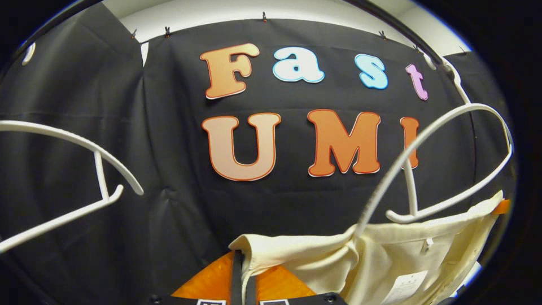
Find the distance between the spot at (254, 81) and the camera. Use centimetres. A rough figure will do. ~72 centimetres
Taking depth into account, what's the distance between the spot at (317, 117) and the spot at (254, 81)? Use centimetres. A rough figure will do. ~31 centimetres
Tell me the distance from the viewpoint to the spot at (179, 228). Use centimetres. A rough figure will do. ~72 centimetres
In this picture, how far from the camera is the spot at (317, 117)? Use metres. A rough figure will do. ~0.70 metres
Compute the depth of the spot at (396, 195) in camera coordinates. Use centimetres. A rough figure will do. ~66 centimetres
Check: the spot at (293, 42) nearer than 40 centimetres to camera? no
